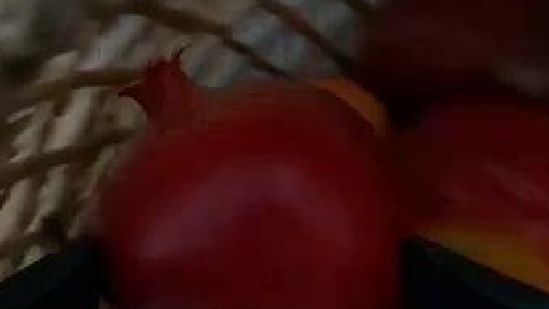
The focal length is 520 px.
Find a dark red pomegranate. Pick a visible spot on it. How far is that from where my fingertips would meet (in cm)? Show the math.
Where the fingertips would meet: at (259, 267), depth ≈ 11.0 cm
Dark red pomegranate: at (248, 235), depth ≈ 9.9 cm
Forward = object depth − fingertip depth = 9.9 − 11.0 = -1.1 cm
Right of the fingertips ≈ -0.3 cm
Down from the fingertips ≈ -0.8 cm
Total distance = √(forward² + right² + down²) = √((-1.1)² + (-0.3)² + (-0.8)²) = 1.4 cm
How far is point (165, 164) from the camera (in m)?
0.104
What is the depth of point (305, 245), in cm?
9.9
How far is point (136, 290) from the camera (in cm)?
10.3
